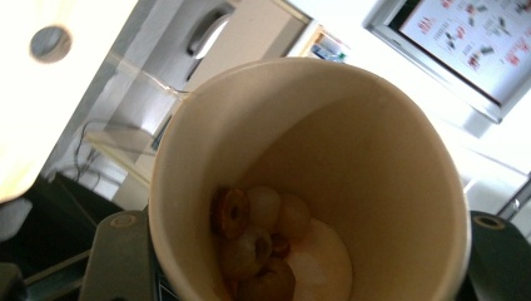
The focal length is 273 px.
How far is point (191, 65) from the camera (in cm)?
203.4
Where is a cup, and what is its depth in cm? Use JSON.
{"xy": [349, 145], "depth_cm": 11.4}
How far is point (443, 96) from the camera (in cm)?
135.1
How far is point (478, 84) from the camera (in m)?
1.307
